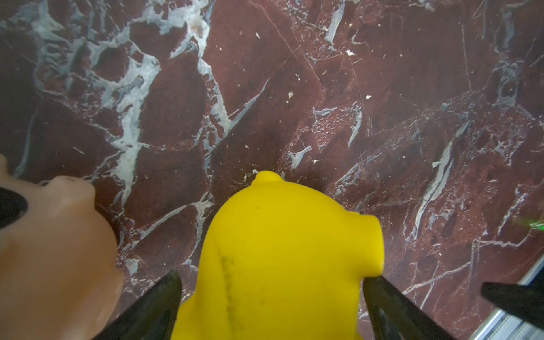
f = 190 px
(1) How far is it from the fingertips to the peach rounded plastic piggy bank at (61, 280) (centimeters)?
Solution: 10.2 centimeters.
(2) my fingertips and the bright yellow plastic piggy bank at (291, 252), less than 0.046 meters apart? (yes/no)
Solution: Yes.
